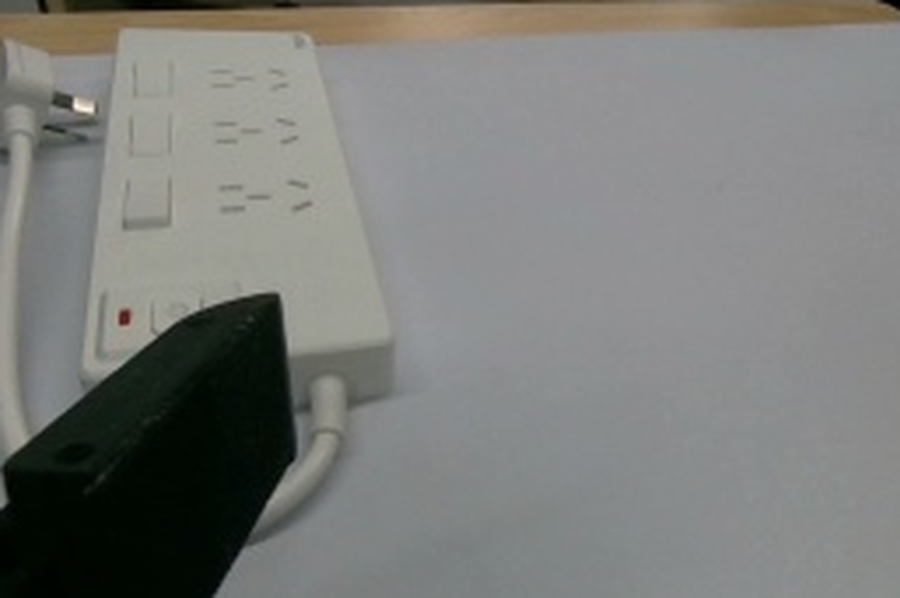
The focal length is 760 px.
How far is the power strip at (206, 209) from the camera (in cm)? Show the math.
True size ~ 8.8 cm
Edges: (98, 201), (363, 223)
Size in the image = sqrt((363 - 98)**2 + (223 - 201)**2) = 266 px
Distance from the camera = focal length * true size / size in the image = 760 * 8.8 / 266 = 25.1 cm
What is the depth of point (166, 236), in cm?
24.8
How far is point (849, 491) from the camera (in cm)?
25.0
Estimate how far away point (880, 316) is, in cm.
32.6
